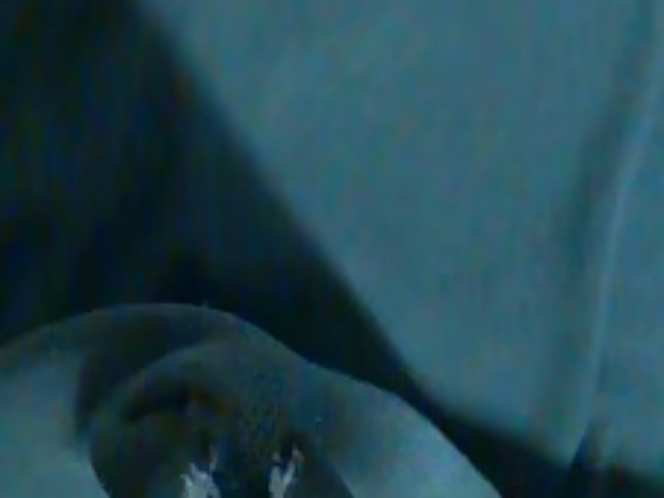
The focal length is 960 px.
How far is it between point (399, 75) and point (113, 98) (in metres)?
0.094

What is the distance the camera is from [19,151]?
0.736 ft

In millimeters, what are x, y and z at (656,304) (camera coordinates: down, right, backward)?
(18, 113, -351)

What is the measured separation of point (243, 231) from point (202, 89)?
0.040 m

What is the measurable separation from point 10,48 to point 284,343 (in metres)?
0.106

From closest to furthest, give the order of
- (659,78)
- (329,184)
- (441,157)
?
(329,184) → (441,157) → (659,78)

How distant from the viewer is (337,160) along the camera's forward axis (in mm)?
277

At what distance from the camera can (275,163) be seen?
26.5 centimetres

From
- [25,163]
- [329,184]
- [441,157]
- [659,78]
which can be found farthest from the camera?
[659,78]

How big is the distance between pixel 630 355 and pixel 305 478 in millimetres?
279

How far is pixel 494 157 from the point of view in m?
0.311

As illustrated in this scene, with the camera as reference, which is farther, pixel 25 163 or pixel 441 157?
pixel 441 157

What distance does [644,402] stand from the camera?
0.344 m

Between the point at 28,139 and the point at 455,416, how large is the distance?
0.494 feet

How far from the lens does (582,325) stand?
1.079 feet

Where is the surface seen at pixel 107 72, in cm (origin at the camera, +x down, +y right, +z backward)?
(-4.5, -5.7, -23.8)

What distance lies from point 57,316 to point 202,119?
6.4cm

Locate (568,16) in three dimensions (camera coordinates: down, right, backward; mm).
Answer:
(-82, 82, -335)

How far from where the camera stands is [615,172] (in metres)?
0.343

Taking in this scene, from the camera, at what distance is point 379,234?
11.19 inches

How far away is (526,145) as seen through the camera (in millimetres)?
320

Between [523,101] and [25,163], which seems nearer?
[25,163]

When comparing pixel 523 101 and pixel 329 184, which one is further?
pixel 523 101
